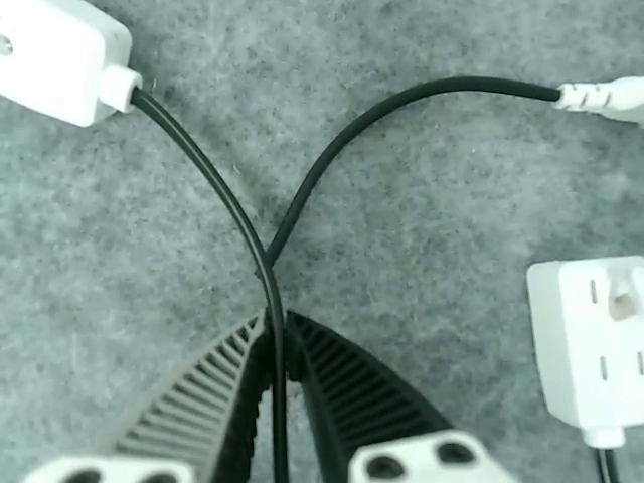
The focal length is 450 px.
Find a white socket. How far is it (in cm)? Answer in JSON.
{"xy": [56, 56], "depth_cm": 11.8}
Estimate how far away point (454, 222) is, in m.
0.150
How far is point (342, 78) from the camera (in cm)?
15.1
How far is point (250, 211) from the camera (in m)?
0.143
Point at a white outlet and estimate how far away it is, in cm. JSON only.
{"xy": [594, 342], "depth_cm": 13.0}
